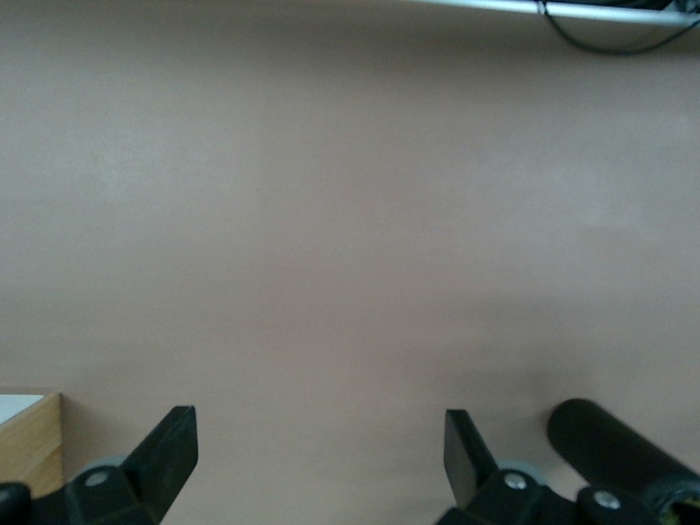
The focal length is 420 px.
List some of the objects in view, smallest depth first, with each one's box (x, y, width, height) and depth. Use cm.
1. wooden box: [0, 394, 65, 104], 51.9 cm
2. black cylinder: [547, 399, 153, 115], 52.6 cm

